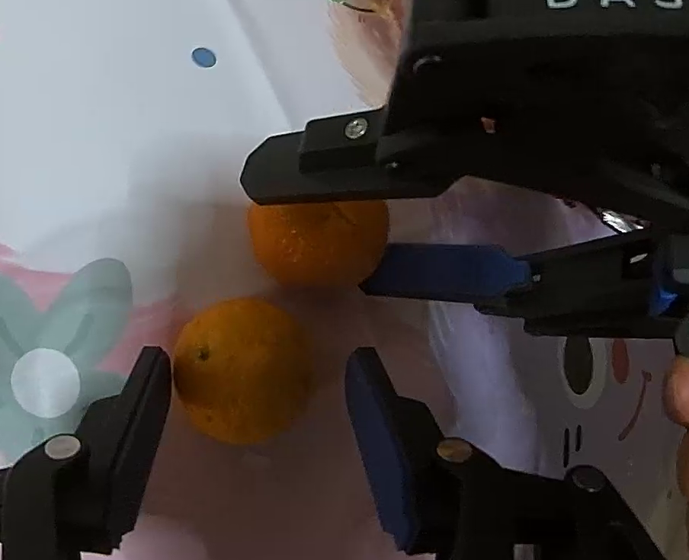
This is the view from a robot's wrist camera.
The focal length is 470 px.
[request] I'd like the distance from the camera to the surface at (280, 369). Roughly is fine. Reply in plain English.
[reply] 0.12 metres from the camera.
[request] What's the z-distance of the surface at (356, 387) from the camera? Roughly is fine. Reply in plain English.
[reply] It's 0.12 metres away.
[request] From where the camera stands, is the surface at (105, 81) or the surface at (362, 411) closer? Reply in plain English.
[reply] The surface at (362, 411).
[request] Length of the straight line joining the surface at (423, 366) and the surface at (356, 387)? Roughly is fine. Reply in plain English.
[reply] roughly 0.08 metres
